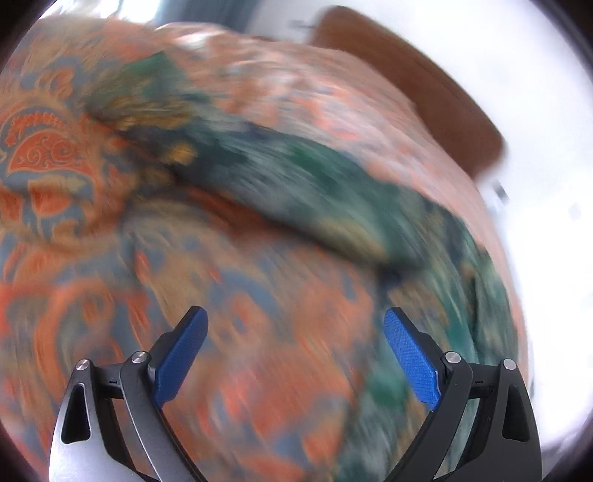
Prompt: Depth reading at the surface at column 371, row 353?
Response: Approx. 18.0 cm

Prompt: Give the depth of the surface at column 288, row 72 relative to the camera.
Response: Approx. 50.2 cm

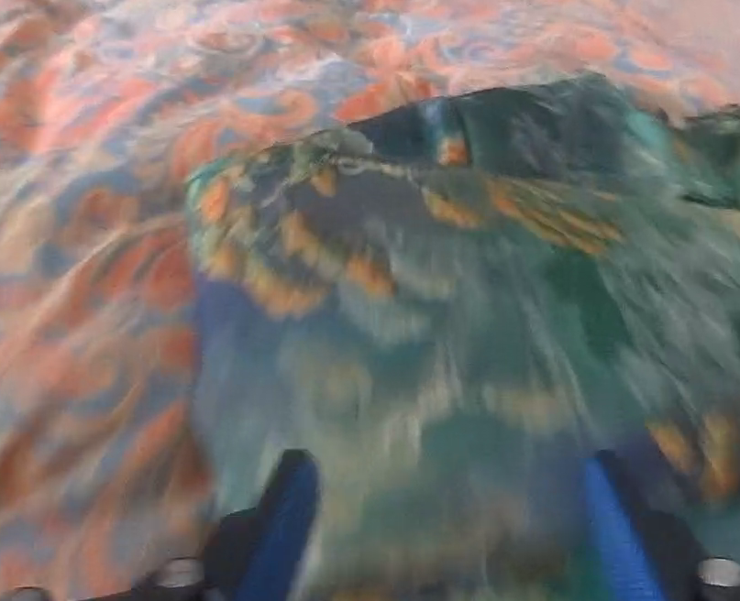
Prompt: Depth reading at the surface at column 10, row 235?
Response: Approx. 25.7 cm

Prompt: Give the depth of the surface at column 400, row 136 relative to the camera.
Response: Approx. 28.3 cm

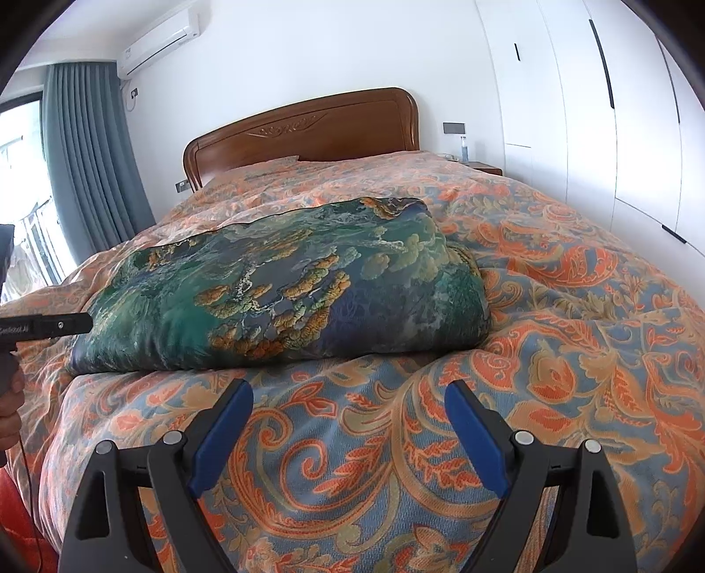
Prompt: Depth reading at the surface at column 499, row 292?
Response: Approx. 22.4 cm

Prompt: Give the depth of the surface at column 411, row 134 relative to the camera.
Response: Approx. 159.6 cm

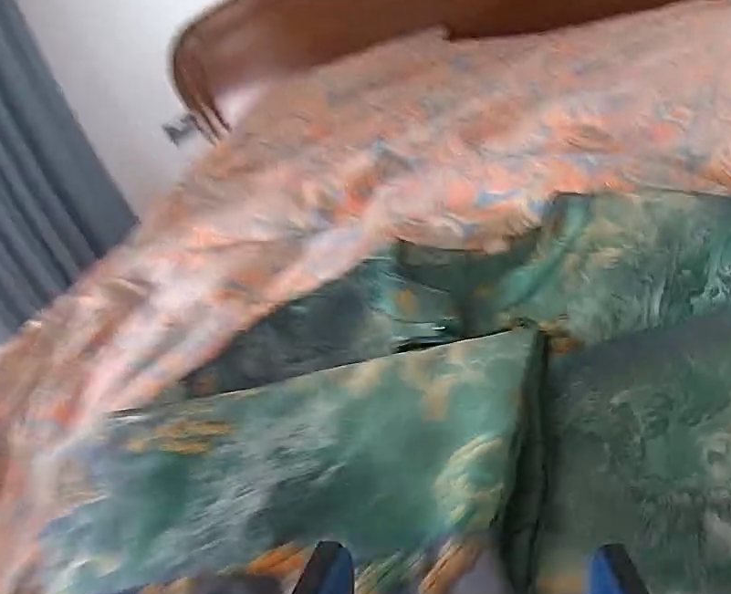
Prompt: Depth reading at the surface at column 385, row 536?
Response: Approx. 20.5 cm

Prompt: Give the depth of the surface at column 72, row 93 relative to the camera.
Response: Approx. 217.4 cm

